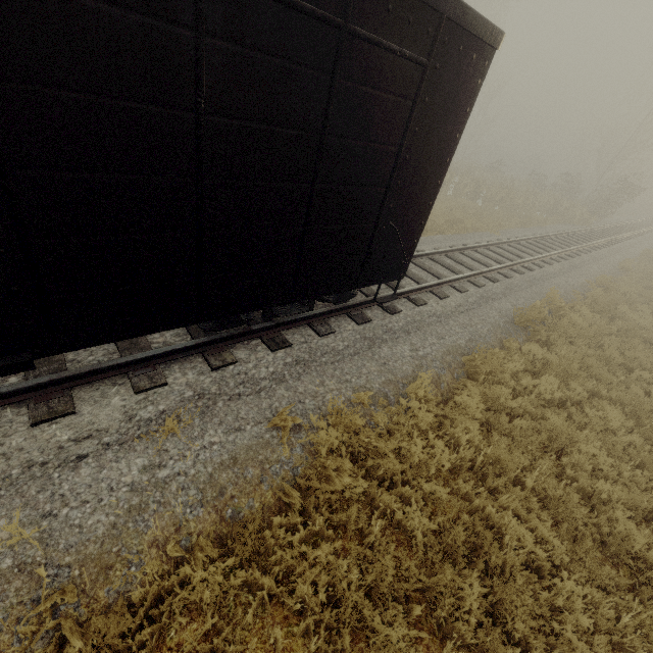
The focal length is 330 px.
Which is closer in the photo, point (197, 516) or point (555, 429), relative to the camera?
point (197, 516)

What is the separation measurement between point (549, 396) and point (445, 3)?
6.64 meters

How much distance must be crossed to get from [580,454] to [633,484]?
0.75 meters

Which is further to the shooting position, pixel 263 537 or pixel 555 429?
pixel 555 429

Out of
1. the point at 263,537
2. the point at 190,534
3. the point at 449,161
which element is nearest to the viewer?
the point at 190,534

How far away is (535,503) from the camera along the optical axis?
4.77 m

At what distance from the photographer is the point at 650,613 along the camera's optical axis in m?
3.73

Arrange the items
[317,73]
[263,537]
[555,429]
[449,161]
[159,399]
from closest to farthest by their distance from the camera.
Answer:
[317,73]
[263,537]
[159,399]
[449,161]
[555,429]

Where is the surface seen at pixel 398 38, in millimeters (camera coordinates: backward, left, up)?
(-3412, -752, 3012)

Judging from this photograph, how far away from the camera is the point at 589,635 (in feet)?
11.7

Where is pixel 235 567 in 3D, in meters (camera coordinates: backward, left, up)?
(-3.60, 1.01, -2.66)

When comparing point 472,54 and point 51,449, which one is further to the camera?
point 472,54

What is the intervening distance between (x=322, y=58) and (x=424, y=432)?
4.98 metres

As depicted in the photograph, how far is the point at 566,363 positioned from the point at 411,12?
8.18m

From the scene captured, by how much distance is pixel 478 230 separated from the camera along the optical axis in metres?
17.4

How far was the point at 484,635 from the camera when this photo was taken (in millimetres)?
3367

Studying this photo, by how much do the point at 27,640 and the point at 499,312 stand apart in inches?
403

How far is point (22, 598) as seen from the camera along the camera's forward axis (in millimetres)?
2773

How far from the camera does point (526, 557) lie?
13.2 feet

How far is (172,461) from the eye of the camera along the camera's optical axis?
3848mm

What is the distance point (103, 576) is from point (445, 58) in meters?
6.65

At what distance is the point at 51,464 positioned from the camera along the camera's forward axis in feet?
11.5

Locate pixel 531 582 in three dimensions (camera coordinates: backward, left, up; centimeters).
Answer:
(-390, -244, -305)
